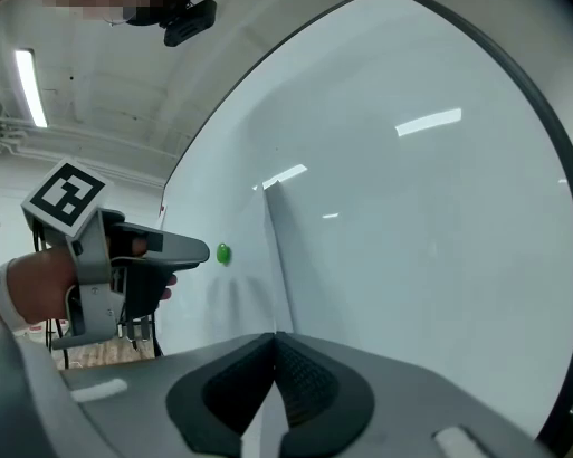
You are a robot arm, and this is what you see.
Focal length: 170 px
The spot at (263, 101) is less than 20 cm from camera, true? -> no
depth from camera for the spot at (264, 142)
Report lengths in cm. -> 22.7 cm
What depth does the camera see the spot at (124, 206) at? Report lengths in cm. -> 243.6 cm
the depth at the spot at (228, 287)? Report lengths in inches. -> 8.8 in
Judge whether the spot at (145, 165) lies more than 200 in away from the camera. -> no
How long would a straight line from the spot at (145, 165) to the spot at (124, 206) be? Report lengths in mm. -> 877 mm
